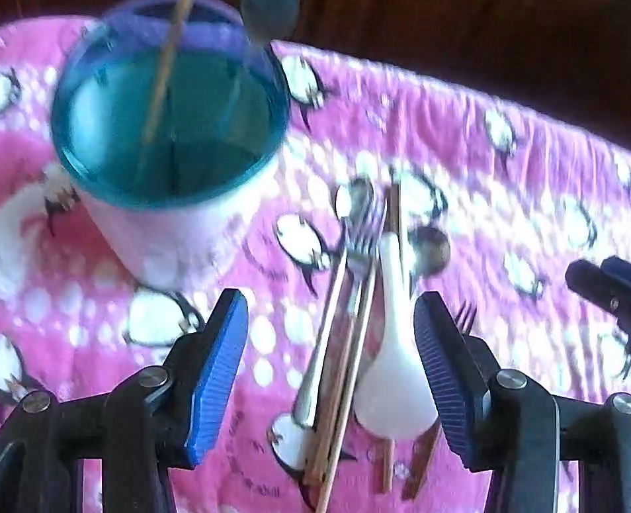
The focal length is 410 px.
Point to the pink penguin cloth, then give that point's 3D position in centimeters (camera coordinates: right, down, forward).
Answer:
[534, 183], at (21.7, -6.8, 35.9)

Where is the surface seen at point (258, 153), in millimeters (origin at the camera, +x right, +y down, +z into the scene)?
(-27, -47, 184)

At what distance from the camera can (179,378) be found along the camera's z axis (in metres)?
0.085

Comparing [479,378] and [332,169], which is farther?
[332,169]

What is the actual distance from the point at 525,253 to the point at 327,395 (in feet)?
0.728

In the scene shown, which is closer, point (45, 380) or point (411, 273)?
point (45, 380)

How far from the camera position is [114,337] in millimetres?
228

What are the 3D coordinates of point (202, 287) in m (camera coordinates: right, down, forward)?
(-0.074, 0.021, 0.260)

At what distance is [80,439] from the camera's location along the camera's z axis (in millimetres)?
68

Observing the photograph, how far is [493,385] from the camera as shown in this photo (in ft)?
0.257

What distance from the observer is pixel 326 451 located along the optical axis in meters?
0.222

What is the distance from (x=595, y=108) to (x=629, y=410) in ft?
4.079

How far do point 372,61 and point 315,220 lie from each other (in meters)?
0.775

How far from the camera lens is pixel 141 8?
0.585 ft

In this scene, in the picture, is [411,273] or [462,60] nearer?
[411,273]

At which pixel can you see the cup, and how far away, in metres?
[176, 143], 0.194 metres

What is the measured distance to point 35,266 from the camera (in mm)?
231

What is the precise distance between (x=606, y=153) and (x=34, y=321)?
0.561 m

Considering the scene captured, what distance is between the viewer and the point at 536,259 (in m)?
0.335
